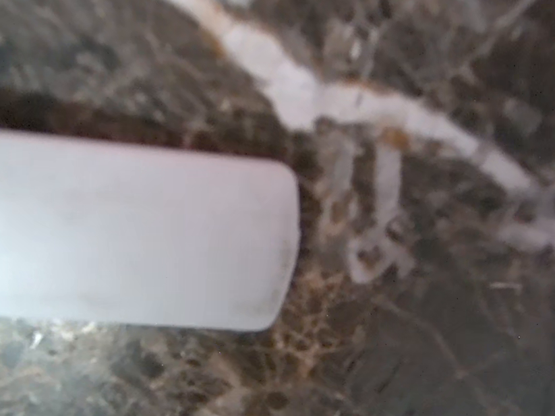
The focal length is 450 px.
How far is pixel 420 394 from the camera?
0.268 feet

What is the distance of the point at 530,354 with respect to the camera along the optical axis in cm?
8.2

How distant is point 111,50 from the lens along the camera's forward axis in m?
0.064

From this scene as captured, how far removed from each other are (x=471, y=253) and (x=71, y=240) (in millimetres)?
62

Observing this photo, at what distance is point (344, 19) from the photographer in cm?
6.6

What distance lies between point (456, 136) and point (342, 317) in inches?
1.23

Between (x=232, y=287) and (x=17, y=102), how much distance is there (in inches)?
1.53

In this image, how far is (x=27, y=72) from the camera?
2.49 inches

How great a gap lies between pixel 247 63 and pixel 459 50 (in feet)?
0.095

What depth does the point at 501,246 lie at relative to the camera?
0.249 ft

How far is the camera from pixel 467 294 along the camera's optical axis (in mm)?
77

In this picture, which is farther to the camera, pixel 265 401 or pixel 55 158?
pixel 265 401

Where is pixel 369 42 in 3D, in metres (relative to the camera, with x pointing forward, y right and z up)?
(0.067, 0.012, 0.020)

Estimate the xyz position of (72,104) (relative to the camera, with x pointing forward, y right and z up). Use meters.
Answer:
(0.065, -0.029, 0.013)

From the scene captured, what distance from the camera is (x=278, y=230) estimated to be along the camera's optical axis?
0.220 ft

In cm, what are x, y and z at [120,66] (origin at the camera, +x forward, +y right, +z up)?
(6.4, -2.2, 1.7)

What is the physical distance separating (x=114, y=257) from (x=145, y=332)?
0.017m

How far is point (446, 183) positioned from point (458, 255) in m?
0.012

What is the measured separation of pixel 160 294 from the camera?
0.066m
